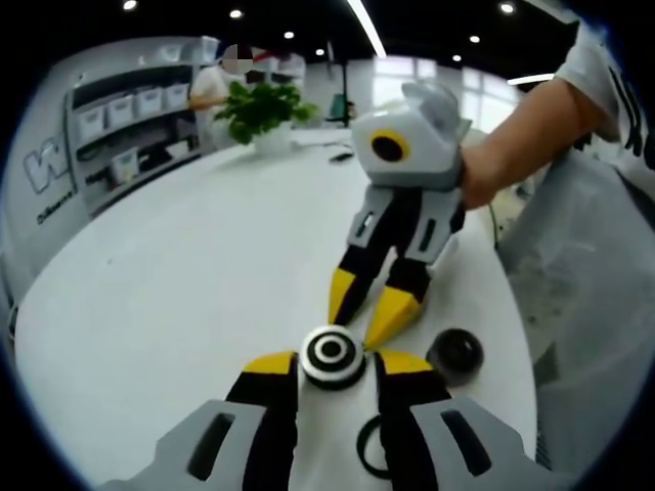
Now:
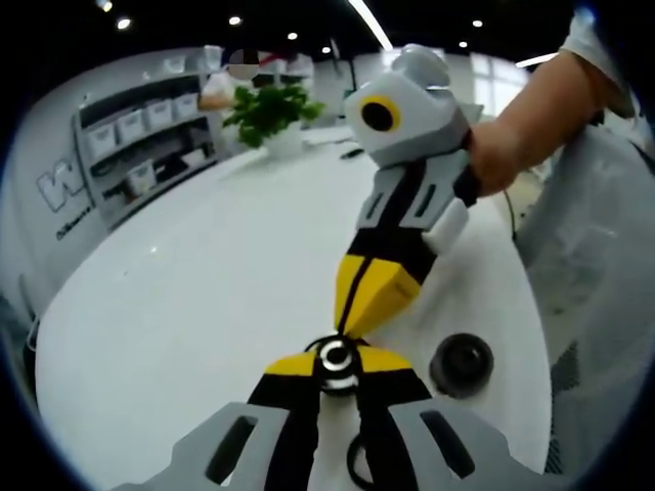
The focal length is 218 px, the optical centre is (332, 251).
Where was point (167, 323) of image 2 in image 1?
[156, 317]
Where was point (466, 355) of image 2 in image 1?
[460, 348]
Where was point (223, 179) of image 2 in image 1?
[210, 173]
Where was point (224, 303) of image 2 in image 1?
[218, 298]
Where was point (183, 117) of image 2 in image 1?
[172, 107]
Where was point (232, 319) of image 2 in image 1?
[228, 314]
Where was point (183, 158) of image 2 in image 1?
[168, 148]
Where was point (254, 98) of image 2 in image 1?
[247, 94]
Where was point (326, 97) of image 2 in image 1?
[316, 99]
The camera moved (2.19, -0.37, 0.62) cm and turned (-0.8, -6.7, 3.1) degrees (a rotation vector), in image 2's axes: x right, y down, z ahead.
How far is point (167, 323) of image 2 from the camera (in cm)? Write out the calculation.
Same point in image 1: (156, 317)
Lens distortion: too large to triangulate
Estimated depth: about 17.2 cm
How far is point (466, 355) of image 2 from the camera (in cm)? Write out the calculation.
Same point in image 1: (460, 348)
Lens distortion: too large to triangulate
Estimated depth: about 10.0 cm
